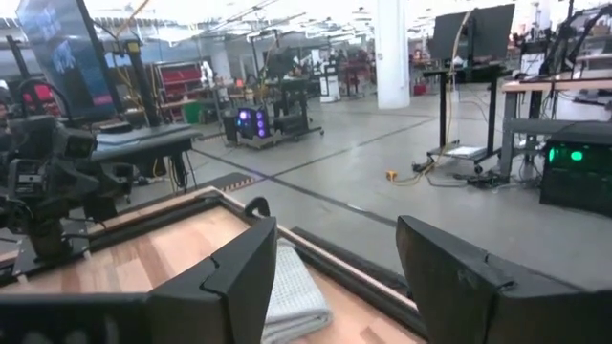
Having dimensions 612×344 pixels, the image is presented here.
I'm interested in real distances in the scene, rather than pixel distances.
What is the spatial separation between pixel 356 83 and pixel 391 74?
89.3 cm

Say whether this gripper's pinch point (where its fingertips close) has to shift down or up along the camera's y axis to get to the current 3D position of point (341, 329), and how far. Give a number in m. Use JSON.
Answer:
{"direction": "down", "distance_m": 0.182}

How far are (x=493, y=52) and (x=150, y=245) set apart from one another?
2.99 metres

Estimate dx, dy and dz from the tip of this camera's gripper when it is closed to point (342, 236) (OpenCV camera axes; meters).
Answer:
(0.246, 0.431, 2.126)

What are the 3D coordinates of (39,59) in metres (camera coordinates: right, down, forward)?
(-1.023, -0.437, 1.179)

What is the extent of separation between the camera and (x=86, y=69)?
0.91 metres

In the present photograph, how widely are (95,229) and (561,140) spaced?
266.5 centimetres

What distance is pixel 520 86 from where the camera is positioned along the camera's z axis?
2354mm

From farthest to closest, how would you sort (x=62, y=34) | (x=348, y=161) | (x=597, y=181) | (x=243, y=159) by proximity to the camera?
1. (x=243, y=159)
2. (x=348, y=161)
3. (x=597, y=181)
4. (x=62, y=34)

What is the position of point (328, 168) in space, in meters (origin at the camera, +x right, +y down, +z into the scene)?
(0.250, -0.061, 3.633)

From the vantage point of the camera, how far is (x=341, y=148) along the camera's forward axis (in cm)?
429.2

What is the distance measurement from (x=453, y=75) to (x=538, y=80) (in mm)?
679

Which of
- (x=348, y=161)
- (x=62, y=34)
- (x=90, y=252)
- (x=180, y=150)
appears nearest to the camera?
(x=90, y=252)

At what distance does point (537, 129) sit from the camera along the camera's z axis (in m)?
2.31

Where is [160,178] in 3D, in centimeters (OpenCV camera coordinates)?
(-197.1, 5.8, 415.8)

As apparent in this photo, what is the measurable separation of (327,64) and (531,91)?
153.12 inches

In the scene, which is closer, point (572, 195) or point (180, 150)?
point (180, 150)

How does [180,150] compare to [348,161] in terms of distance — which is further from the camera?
[348,161]

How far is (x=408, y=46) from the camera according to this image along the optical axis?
5.62 m

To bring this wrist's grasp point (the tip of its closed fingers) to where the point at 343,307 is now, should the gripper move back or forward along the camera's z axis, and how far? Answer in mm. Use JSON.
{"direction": "forward", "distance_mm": 328}

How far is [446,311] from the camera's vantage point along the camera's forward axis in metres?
0.08

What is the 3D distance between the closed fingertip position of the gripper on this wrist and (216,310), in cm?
6.0

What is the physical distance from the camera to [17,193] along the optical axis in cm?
47.1

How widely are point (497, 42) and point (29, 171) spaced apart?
3.14 metres

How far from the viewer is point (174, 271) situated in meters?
0.57

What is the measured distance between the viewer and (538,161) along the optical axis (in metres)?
2.66

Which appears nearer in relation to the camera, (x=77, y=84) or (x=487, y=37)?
(x=77, y=84)
